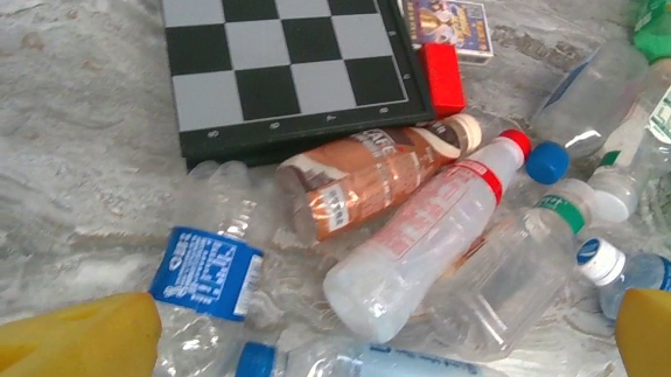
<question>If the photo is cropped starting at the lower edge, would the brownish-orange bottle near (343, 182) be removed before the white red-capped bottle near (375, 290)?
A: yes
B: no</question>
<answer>B</answer>
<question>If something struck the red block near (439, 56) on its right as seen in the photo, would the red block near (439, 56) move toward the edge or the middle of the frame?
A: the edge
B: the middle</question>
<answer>B</answer>
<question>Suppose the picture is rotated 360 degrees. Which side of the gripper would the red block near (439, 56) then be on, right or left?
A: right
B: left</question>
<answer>A</answer>
